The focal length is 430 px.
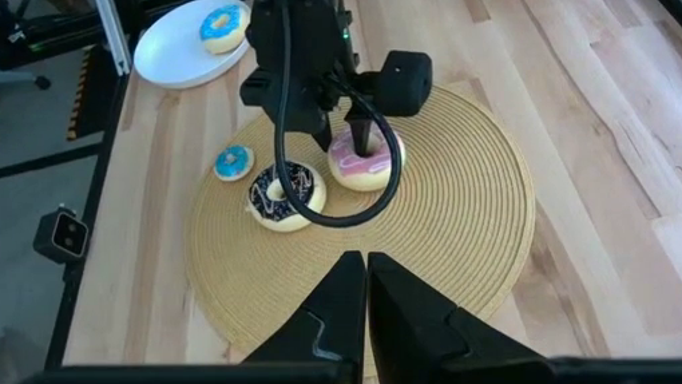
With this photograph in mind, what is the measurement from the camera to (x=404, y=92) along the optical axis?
365 mm

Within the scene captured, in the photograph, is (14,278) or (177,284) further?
(14,278)

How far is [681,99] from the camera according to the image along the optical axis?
1.466 feet

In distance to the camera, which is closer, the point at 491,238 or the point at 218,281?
the point at 491,238

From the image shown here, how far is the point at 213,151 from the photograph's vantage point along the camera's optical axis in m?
0.551

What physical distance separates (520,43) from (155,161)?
19.10 inches

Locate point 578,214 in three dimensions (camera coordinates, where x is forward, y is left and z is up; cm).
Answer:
(40.5, -22.0, -2.1)

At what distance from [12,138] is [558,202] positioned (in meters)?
2.458

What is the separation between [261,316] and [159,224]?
0.605ft

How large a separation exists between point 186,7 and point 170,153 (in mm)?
293

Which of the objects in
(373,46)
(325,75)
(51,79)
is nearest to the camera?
(325,75)

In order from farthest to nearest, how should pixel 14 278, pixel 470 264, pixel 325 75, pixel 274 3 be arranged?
pixel 14 278 > pixel 470 264 > pixel 325 75 > pixel 274 3

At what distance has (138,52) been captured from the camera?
0.667 metres

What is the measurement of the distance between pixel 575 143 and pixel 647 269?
14.1 centimetres

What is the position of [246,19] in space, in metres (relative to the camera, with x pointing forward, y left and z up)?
(0.649, 0.141, 0.257)

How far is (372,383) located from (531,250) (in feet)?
0.606

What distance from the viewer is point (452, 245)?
0.411 meters

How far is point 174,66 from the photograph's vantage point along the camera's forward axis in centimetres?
64.9

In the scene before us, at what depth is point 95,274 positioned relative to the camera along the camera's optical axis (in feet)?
1.591

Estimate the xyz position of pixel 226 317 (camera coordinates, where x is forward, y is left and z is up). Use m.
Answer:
(0.420, 0.112, -0.123)

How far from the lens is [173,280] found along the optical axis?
46.0 centimetres

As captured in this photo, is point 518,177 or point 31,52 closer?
point 518,177

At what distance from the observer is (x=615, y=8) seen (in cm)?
53.6
